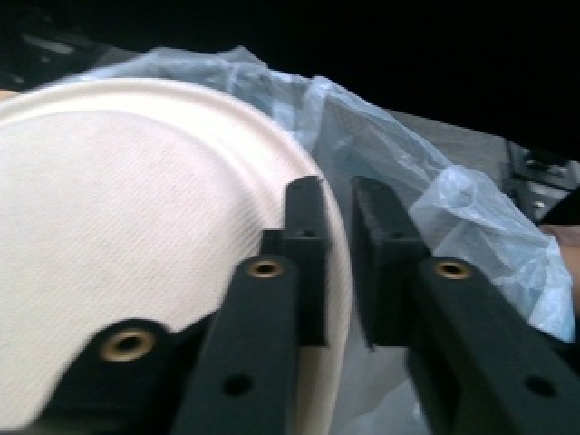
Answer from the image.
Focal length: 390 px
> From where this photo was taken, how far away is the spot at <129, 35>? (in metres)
approx. 1.41 metres
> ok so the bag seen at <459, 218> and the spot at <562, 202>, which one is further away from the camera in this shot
the spot at <562, 202>
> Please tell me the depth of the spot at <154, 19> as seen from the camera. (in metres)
approx. 1.30 metres
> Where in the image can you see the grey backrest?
no grey backrest visible
